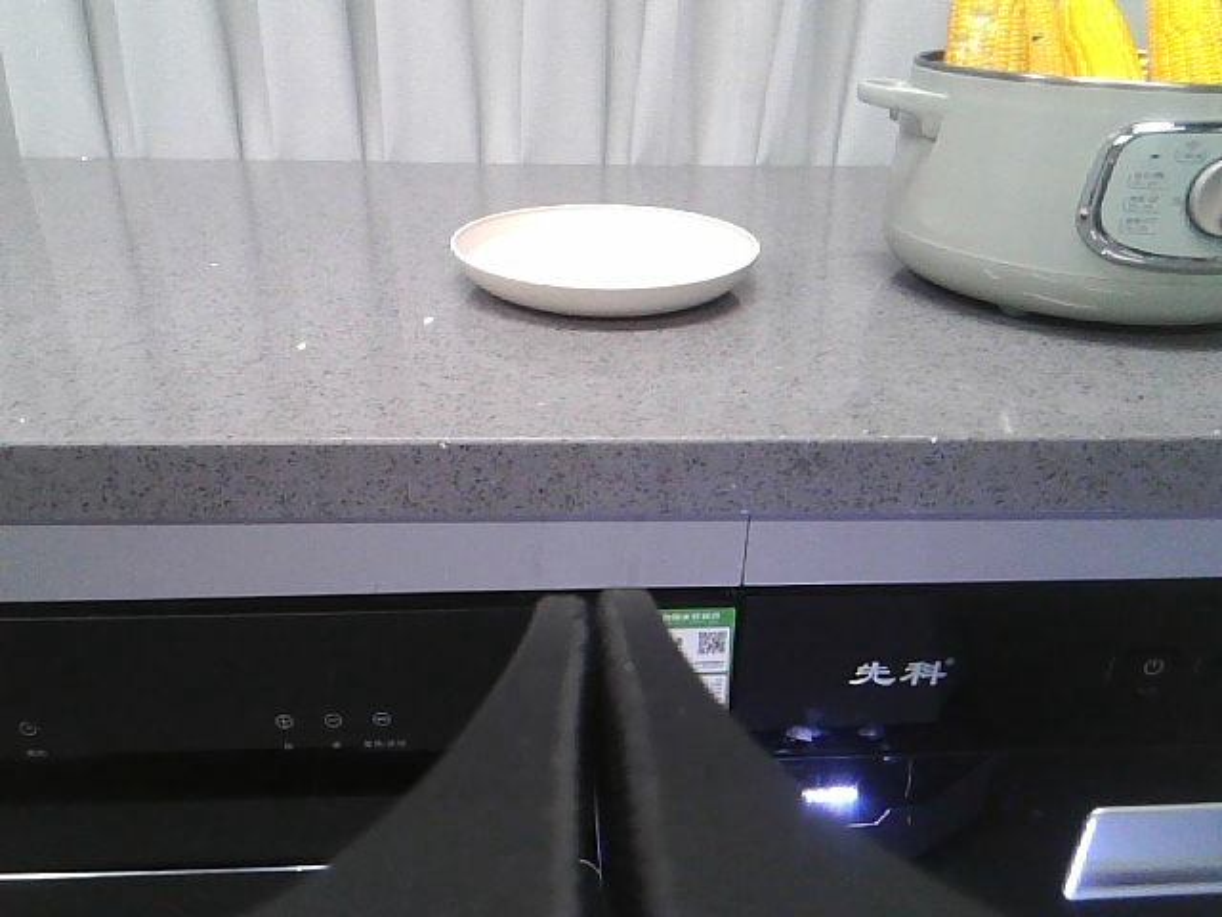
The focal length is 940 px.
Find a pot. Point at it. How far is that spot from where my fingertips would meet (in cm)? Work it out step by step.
Where the fingertips would meet: at (591, 656), depth ≈ 12.0 cm
Pot: at (1058, 195), depth ≈ 50.0 cm
Ahead = object depth - fingertip depth = 50.0 - 12.0 = 38.0 cm
Right of the fingertips ≈ 24.6 cm
Down from the fingertips ≈ -14.8 cm
Straight-line distance = sqrt(ahead^2 + right^2 + down^2) = sqrt(38.0^2 + 24.6^2 + (-14.8)^2) = 47.6 cm
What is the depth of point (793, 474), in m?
0.425
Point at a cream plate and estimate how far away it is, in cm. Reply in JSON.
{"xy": [569, 258], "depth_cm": 64.1}
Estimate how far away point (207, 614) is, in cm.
45.7
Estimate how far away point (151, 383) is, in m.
0.464
